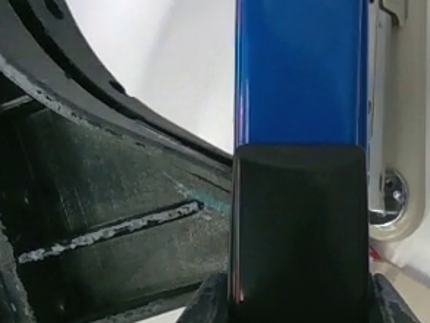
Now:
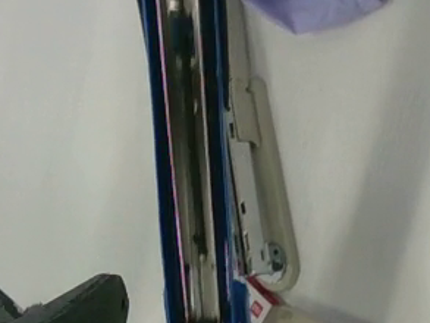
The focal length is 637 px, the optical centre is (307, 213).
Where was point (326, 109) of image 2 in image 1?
out of view
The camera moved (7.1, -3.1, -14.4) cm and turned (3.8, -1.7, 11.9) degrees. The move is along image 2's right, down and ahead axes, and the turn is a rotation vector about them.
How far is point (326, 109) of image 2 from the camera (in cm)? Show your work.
In image 1: out of view, so can't triangulate
Depth by eye ≈ 42.5 cm
